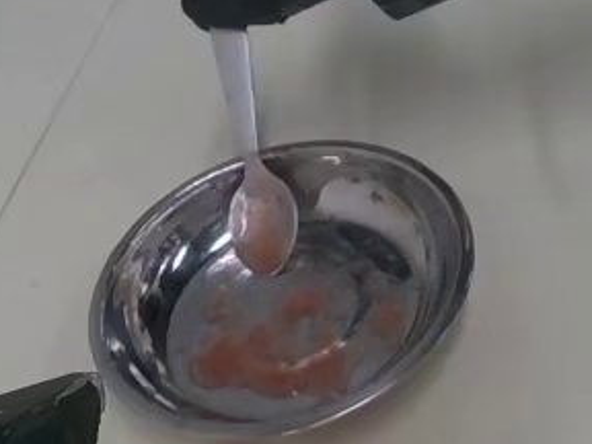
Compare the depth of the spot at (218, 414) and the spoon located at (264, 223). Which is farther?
The spoon located at (264, 223) sits farther back.
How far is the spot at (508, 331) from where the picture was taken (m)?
0.276 metres.
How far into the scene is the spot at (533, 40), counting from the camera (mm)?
The depth is 396 millimetres.
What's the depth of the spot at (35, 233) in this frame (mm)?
Approximately 397 millimetres.
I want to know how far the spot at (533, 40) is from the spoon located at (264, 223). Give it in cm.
approx 16.6 centimetres
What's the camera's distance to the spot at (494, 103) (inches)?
About 14.5 inches from the camera.
